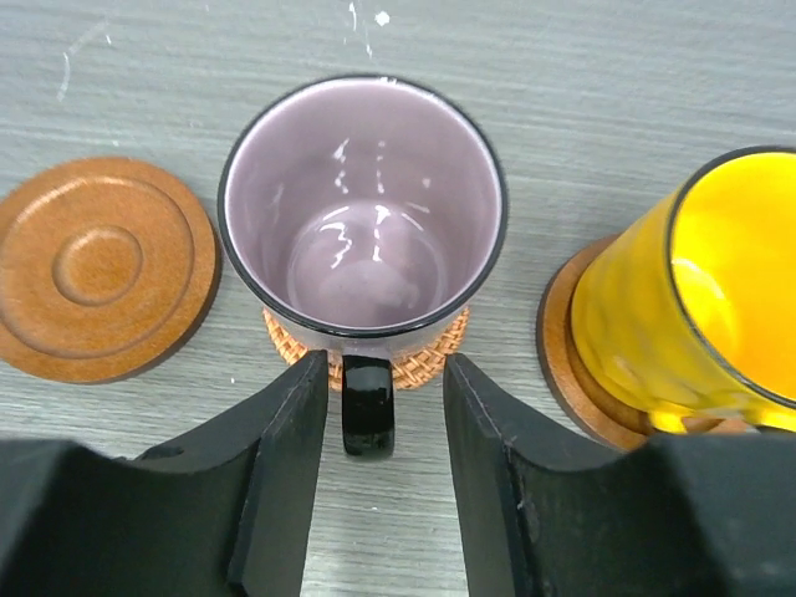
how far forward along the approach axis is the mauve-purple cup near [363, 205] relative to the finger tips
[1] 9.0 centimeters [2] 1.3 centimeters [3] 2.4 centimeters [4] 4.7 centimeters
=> [1]
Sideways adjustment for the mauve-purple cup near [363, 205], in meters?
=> left: 0.010 meters
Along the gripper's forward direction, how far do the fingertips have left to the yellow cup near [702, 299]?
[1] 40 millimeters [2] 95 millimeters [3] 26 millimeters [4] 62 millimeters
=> [4]
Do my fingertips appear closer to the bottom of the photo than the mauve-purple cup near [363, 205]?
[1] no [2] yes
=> [2]
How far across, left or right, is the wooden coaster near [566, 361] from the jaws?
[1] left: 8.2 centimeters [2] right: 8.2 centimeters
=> [2]
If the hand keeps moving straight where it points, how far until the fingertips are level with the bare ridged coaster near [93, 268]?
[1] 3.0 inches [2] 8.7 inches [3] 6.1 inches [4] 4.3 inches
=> [1]
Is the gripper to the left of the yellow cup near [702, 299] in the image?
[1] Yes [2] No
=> [1]
